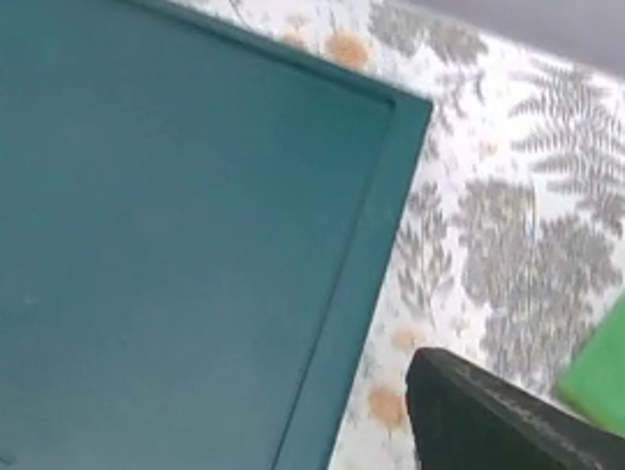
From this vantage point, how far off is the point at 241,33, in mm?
372mm

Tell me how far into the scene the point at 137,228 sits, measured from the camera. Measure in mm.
298mm

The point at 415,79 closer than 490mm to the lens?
no

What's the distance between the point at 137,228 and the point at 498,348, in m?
0.282m

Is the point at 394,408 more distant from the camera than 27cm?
yes

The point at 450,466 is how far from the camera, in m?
0.135m

